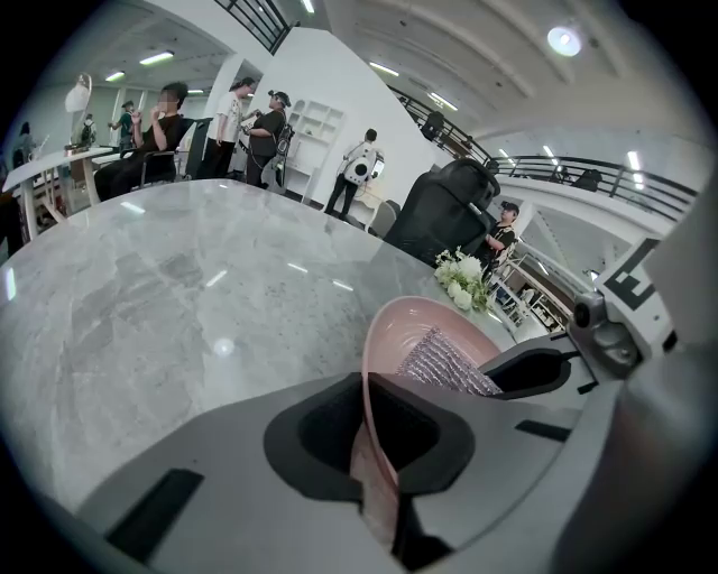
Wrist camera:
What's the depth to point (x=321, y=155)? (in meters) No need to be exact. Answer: Maybe 2.69 m.
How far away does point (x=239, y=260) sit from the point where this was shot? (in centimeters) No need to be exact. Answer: Somewhere near 16 cm.
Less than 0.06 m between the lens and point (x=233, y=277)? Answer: no
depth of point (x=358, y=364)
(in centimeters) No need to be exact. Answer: The camera is 14 cm from point (x=358, y=364).
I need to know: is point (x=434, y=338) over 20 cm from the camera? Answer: no
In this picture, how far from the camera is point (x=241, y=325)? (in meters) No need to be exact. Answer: Roughly 0.11 m from the viewpoint.
